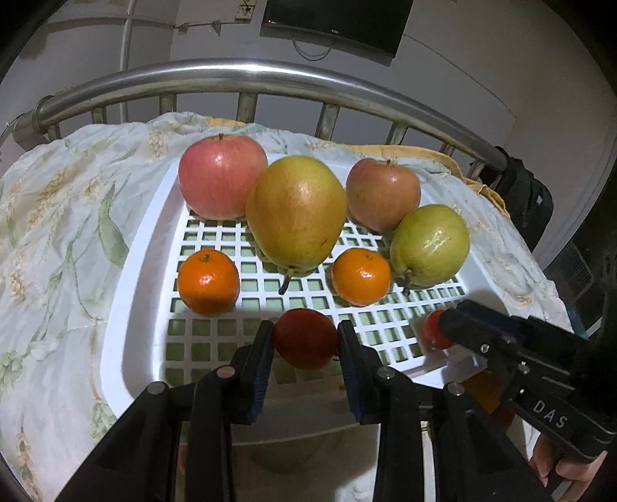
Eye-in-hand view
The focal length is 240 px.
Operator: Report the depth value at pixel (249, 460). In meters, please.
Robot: The distance between the lens and pixel (249, 460) is 0.090 meters.
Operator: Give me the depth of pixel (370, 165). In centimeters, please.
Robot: The distance between the lens and pixel (370, 165) is 19.5 centimeters.
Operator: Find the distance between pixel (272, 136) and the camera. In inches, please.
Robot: From the lens, pixel (272, 136) is about 11.7 inches away.
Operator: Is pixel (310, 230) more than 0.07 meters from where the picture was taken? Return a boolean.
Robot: True
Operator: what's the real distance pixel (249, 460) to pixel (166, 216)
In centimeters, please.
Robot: The straight-line distance between pixel (249, 460) and pixel (166, 216) is 17.4 centimeters.
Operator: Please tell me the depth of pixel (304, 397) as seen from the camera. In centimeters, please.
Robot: From the lens, pixel (304, 397) is about 11.7 centimeters away.
